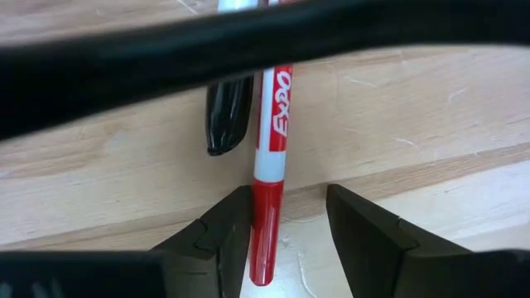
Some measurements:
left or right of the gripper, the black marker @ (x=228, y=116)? left
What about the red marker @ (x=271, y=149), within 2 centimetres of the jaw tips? no
